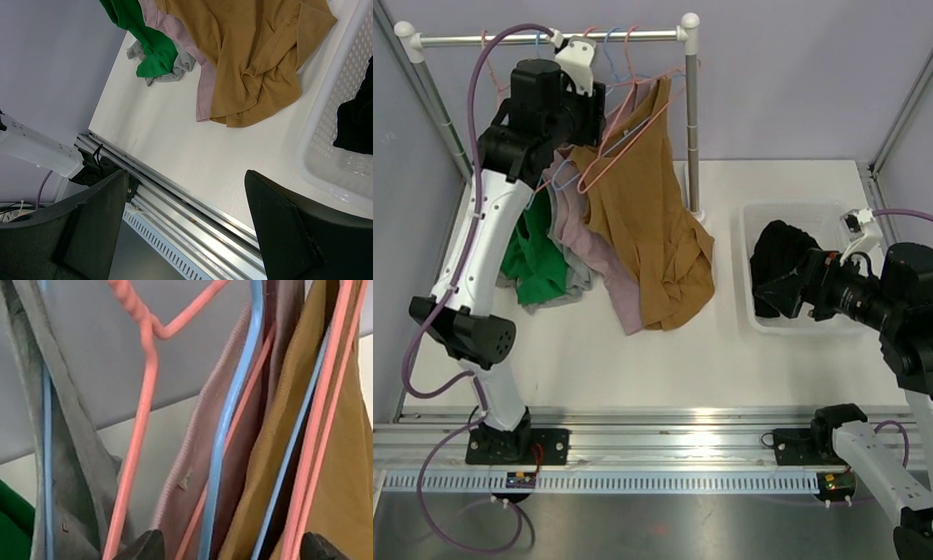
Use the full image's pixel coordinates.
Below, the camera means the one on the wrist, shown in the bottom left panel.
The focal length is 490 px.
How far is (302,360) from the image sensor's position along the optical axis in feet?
0.824

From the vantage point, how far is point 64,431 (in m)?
0.332

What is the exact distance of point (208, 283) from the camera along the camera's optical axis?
490 millimetres

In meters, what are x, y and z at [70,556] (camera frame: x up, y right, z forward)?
(-0.079, -0.066, 0.280)

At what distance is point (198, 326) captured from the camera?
21.29 inches

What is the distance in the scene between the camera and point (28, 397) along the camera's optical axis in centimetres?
29.9

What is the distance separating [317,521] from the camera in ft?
1.046

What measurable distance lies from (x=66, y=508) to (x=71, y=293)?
8.61 inches

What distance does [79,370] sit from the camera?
0.545 meters

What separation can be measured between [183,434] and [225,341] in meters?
0.130

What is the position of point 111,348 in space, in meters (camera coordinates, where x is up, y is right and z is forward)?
(0.072, -0.077, 0.530)

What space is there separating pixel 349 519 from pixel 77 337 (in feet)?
1.025

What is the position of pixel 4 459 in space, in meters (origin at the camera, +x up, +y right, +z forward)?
(-0.052, -0.229, 0.640)

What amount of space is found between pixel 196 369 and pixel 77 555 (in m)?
0.352

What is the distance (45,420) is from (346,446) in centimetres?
19.3

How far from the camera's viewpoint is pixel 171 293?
0.488m

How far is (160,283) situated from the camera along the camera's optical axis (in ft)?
1.553
